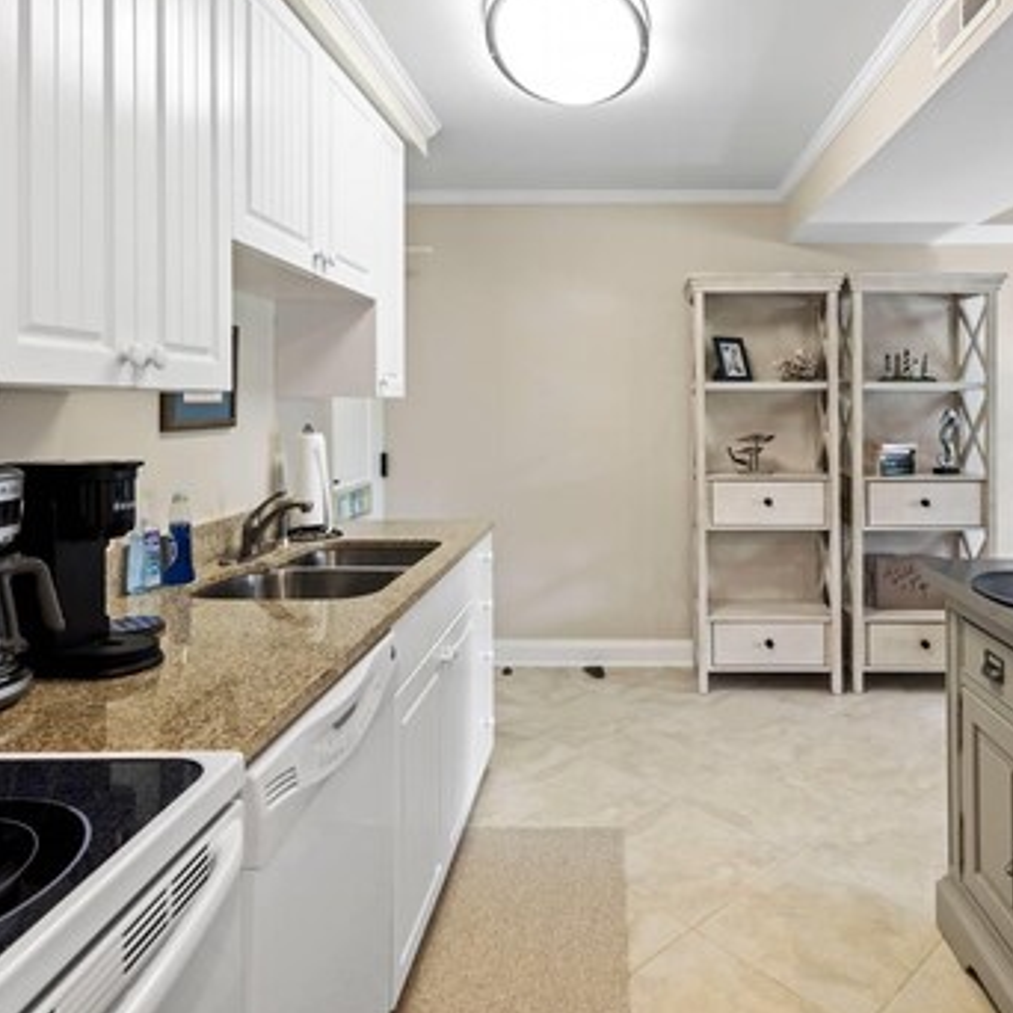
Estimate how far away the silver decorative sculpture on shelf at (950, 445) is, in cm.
392.1
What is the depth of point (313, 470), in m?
2.749
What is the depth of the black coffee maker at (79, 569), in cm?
136.9
